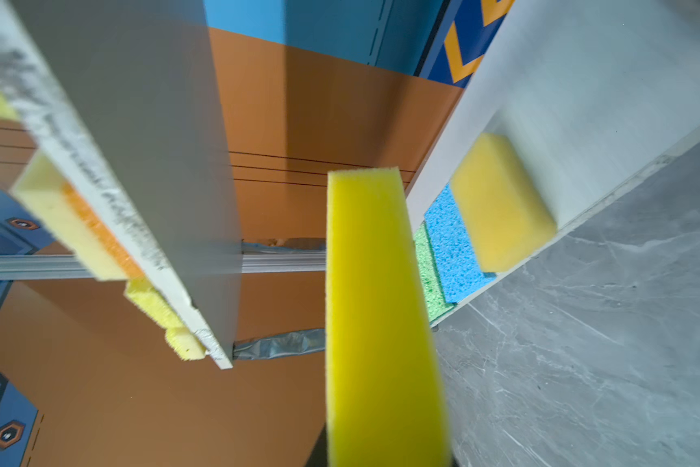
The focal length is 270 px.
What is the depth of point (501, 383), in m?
0.354
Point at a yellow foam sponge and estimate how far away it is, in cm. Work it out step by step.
Location: (510, 224)
Edge pixels: (466, 155), (525, 258)
Size in the image = sqrt((525 - 466)^2 + (258 - 155)^2) = 119 px
True size: about 11.0 cm
Depth = focal length * true size / size in the image = 270 * 11.0 / 119 = 25.0 cm
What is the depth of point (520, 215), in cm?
21.9
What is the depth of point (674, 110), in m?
0.152
